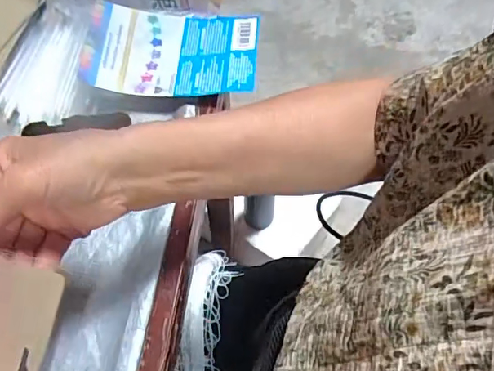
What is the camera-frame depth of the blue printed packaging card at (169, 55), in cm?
49.9
